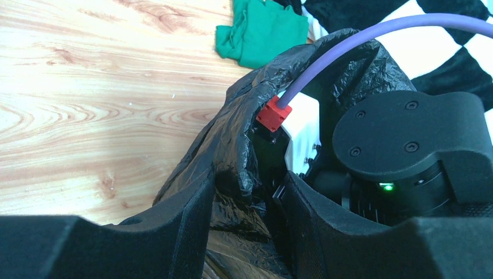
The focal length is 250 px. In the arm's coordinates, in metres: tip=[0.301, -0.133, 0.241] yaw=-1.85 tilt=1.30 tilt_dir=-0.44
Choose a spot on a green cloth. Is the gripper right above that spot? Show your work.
Green cloth: at (269, 29)
Going straight down, the gripper lands at: (163, 209)
Offset right in the picture ≈ 0.139 m
Offset up in the picture ≈ 0.350 m
Picture right, in the arm's axes = (cos(yaw), sin(yaw)) = (cos(-1.85), sin(-1.85)) = (-0.276, -0.961)
Picture up, in the arm's axes = (-sin(yaw), cos(yaw)) = (0.961, -0.276)
Move = offset right · picture right + offset up · picture up = 0.139 · (-0.276, -0.961) + 0.350 · (0.961, -0.276) = (0.298, -0.230) m
Target = tip + move = (0.301, -0.133) + (0.298, -0.230) = (0.599, -0.363) m
Length of the move = √(0.298² + (-0.230)²) = 0.376 m
Lined up (within 0.02 m)? 0.376 ≥ 0.02, so no
